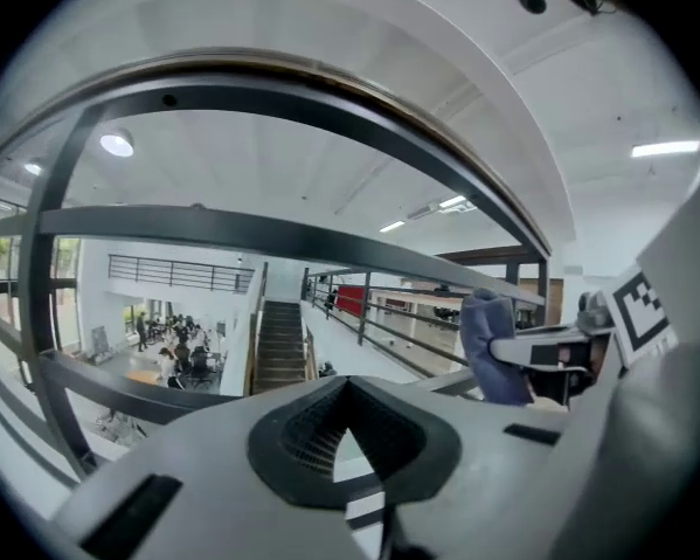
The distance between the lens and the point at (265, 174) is 447.5 centimetres.
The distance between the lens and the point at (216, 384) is 420.4 centimetres.
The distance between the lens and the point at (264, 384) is 350.1 centimetres.
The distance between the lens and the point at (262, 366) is 382.9 centimetres.
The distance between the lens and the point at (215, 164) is 368.2 centimetres.
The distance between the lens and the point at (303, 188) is 524.2 centimetres.
